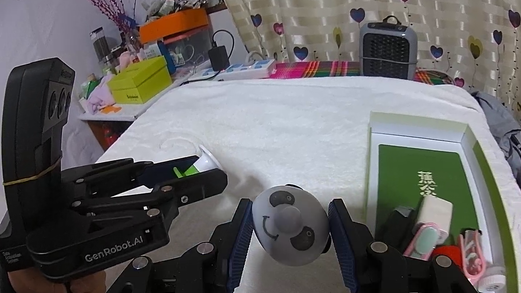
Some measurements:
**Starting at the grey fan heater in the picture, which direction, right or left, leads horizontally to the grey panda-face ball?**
Left

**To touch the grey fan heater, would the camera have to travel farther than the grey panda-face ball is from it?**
Yes

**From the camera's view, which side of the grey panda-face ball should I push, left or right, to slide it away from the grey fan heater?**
Right

